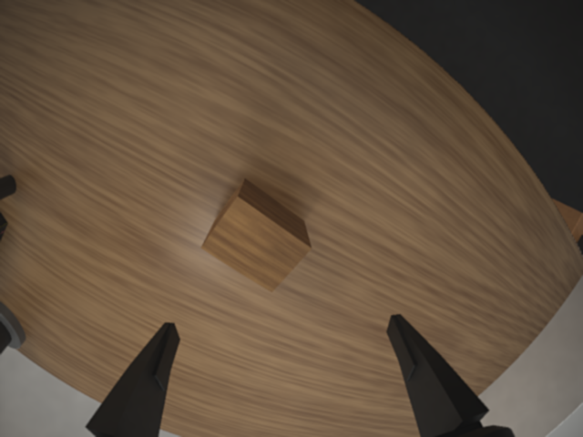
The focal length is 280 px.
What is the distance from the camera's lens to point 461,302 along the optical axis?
0.291 m

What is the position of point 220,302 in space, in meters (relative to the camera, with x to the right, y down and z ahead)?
(-0.069, 0.083, 0.265)

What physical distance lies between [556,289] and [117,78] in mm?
631

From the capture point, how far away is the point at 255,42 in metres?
0.184

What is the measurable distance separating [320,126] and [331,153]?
0.023 meters

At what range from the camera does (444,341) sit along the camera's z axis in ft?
1.032

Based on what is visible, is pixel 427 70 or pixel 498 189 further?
pixel 498 189

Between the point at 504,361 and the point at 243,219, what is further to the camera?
the point at 504,361

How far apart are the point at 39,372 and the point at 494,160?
3.348 ft

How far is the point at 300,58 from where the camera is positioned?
19.1 cm

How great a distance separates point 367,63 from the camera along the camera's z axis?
0.194 metres

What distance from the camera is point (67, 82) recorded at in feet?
0.581

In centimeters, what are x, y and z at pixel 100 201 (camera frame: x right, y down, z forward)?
(-17.5, -1.5, 22.0)

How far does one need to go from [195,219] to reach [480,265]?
0.305m

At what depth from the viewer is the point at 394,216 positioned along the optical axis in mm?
243

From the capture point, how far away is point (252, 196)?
198 mm

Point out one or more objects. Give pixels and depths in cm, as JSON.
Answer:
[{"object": "block", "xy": [258, 237], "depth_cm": 18.7}]
